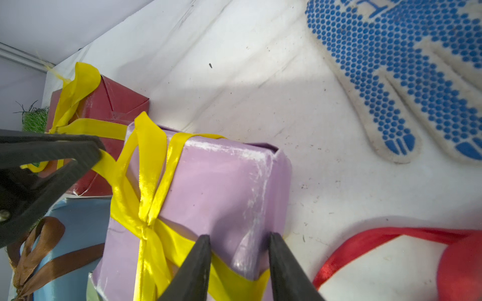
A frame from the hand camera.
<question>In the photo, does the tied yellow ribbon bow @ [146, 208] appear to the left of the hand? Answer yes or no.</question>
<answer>Yes.</answer>
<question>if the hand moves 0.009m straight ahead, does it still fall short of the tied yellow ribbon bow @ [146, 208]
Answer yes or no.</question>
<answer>Yes.</answer>
